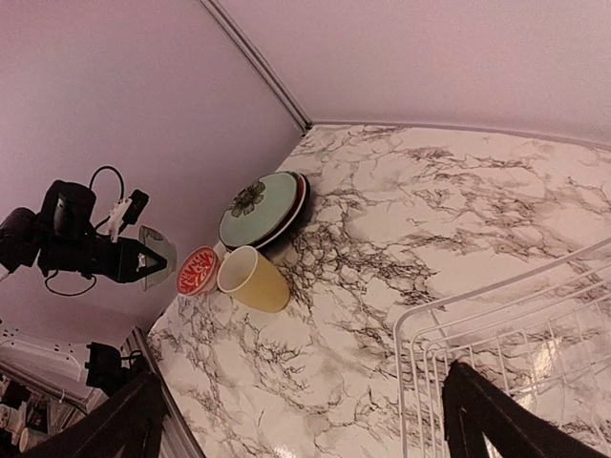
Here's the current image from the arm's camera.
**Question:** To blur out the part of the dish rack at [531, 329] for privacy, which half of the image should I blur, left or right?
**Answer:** right

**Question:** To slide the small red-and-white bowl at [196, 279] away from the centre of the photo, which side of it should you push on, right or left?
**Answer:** right

